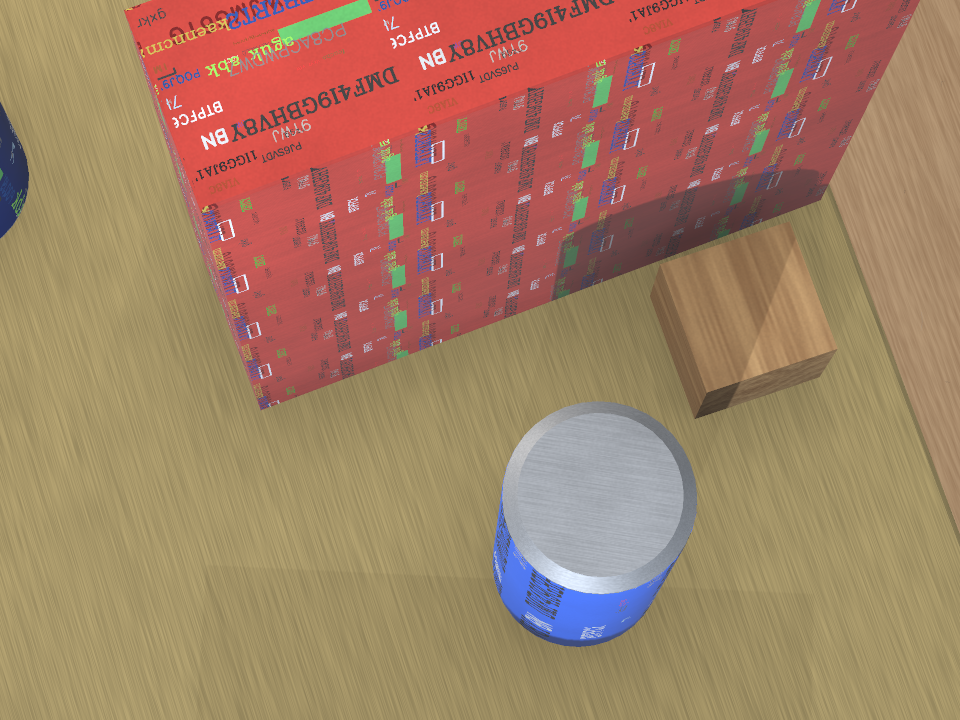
Give the depth of the box at column 483, row 151 relative to the camera. A rough figure will do.
about 722 mm
Depth estimate for the can at column 591, row 522, please. A rough figure will do.
about 774 mm
Let me check the distance from the cube at column 742, row 320 to the box at column 483, row 151. A rough figure will do.
about 182 mm
How far away does the cube at column 742, row 320 sit from the point where this was shot? A rough figure will do.
about 881 mm
Is point column 612, row 250 further back in the scene than point column 423, row 59? Write 1 for yes and 0 for no.
1
What depth would a depth sensor at the camera report for point column 246, row 0? A rough figure will do.
about 690 mm
